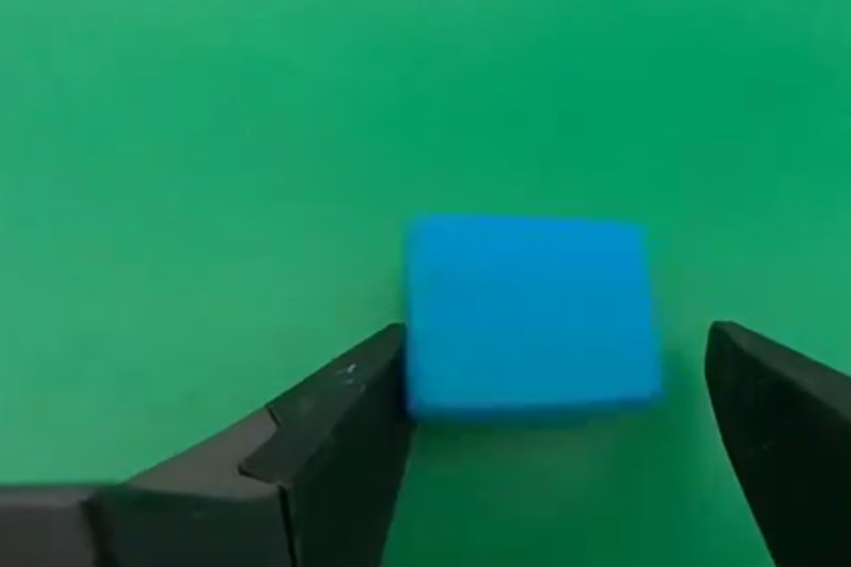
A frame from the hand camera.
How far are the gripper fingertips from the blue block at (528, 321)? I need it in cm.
1.4 cm
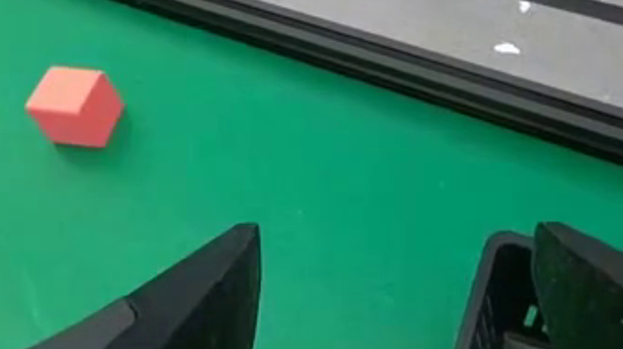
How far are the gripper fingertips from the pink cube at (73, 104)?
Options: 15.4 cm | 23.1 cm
23.1 cm
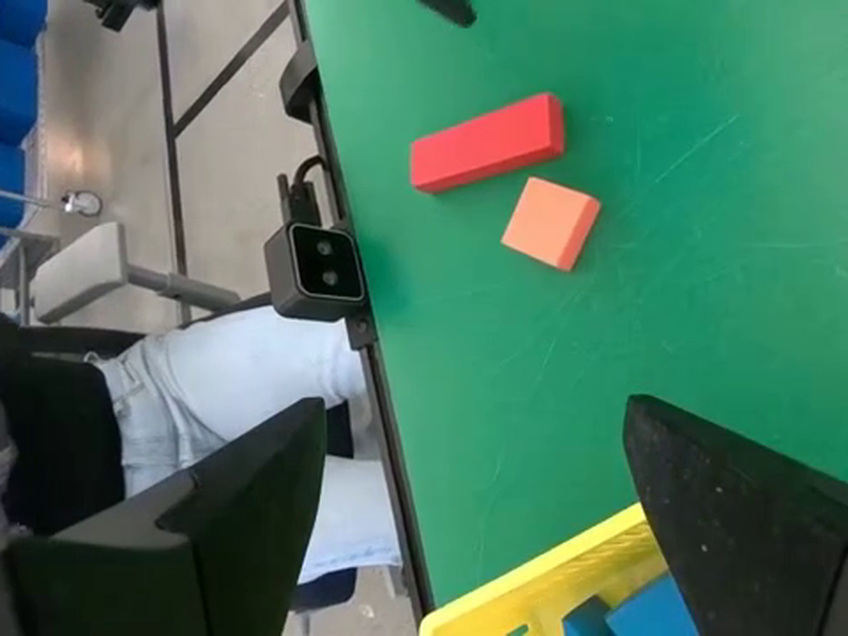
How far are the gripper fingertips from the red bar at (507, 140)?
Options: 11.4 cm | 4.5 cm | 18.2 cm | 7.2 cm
18.2 cm
